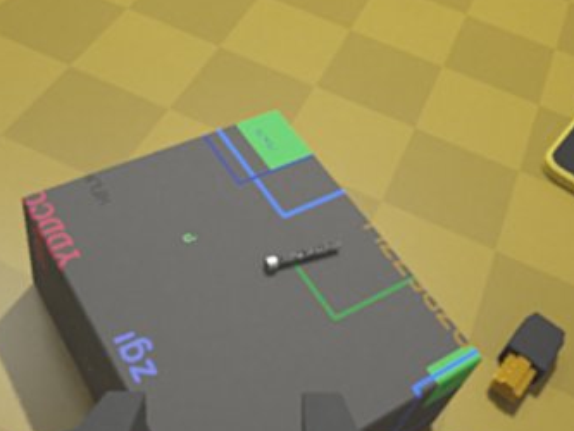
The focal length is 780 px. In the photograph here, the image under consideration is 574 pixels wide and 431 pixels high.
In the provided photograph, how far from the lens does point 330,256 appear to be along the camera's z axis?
27.5cm

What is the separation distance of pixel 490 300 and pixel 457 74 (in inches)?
5.86

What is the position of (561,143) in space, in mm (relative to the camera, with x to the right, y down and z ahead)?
(141, -37, 403)

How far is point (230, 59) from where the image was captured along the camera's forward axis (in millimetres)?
412

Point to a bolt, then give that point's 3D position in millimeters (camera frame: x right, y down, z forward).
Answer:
[299,256], at (4, 14, 268)

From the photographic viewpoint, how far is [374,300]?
26.6 cm

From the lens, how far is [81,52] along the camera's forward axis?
1.297 feet

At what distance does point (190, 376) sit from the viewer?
23.7 cm

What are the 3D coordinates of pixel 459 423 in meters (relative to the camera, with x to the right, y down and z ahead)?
(0.066, 0.080, 0.305)

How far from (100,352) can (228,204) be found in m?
0.07

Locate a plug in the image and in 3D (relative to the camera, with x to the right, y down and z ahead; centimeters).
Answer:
(526, 356), at (9.5, 5.6, 31.4)

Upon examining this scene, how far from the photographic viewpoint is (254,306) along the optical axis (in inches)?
10.10

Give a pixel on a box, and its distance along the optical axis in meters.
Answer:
(212, 307), 0.253 meters

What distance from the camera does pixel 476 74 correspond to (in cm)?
43.9

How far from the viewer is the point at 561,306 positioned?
0.35 meters

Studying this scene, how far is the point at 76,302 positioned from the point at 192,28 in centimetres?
21.8
